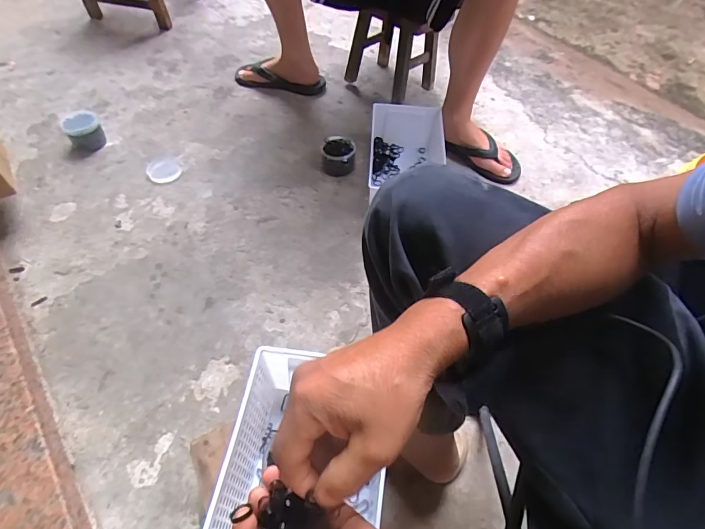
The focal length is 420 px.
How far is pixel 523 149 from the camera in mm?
1161

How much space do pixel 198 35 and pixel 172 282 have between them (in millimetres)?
1010

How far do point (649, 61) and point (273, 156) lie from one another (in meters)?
1.958

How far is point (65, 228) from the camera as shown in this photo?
3.096ft

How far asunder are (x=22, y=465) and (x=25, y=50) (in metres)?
1.369

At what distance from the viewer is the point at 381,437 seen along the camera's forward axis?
0.254 meters

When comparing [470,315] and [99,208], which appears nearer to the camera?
[470,315]

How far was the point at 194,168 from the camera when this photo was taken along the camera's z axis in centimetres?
104.9

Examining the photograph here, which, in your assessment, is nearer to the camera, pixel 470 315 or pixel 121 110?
pixel 470 315

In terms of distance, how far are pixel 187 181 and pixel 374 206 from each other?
2.563 feet

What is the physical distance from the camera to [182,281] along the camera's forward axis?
0.861m

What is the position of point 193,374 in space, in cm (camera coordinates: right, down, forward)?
(-28.4, 19.6, 74.7)

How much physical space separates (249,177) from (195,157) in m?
0.164

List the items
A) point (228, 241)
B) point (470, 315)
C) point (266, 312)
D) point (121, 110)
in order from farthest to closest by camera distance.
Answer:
point (121, 110)
point (228, 241)
point (266, 312)
point (470, 315)

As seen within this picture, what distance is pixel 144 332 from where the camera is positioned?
0.789m

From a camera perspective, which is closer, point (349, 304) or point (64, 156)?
point (349, 304)

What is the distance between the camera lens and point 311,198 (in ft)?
3.299

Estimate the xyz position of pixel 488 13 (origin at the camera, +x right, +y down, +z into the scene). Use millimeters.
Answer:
(267, -492, 822)

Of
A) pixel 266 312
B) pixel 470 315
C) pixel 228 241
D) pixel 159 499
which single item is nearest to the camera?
pixel 470 315

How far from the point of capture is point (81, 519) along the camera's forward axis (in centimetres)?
58.1

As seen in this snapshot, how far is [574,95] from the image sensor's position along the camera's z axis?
57.61 inches

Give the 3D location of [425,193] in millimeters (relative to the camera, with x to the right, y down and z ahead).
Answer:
(63, -61, 361)

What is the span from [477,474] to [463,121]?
806 mm
